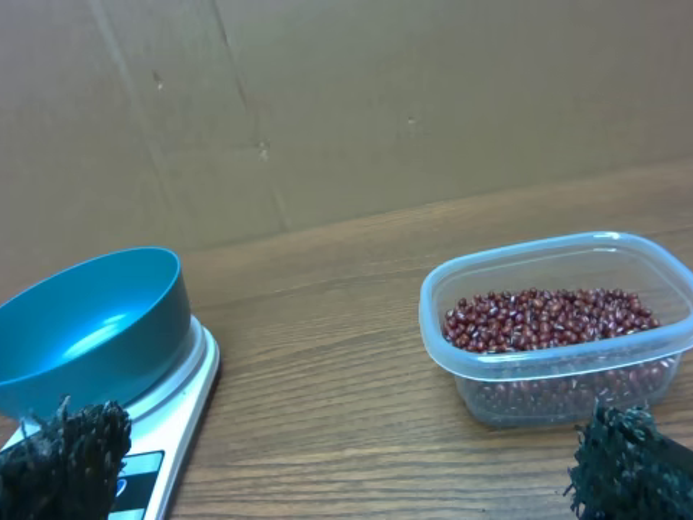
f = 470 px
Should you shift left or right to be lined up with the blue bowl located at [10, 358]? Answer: left
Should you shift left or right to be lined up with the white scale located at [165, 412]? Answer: left
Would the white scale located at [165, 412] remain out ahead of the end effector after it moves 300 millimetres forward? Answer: no
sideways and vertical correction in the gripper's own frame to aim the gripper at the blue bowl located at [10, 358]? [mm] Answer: 281 millimetres left, 157 millimetres down
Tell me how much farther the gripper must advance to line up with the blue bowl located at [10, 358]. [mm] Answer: ~231 millimetres
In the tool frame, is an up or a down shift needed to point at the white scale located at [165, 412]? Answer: down
